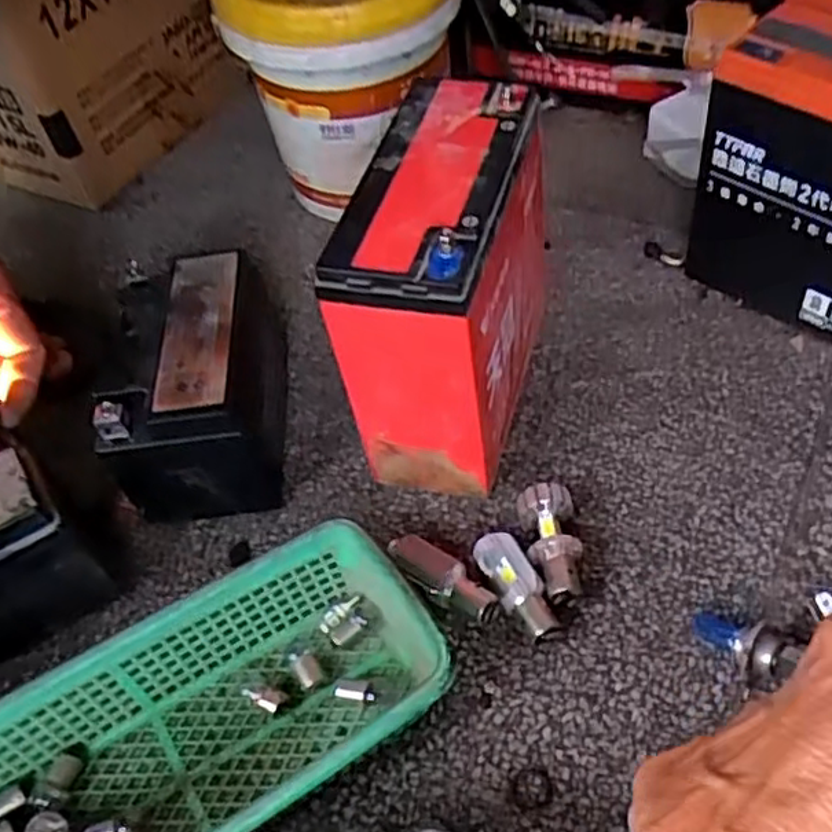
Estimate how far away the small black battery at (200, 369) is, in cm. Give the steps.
Edges: (188, 255), (188, 519)
True span ≈ 17.2 cm
Span in the image = 519 − 255 = 264 px
Focal length ≈ 830 px
Depth = focal length × true span / span in the image = 830 × 17.2 / 264 = 54.1 cm
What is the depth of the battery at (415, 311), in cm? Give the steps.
Edges: (448, 77), (431, 492)
True span ≈ 25.5 cm
Span in the image = √((448 − 431)² + (492 − 77)²) = 415 px
Depth = focal length × true span / span in the image = 830 × 25.5 / 415 = 51.0 cm
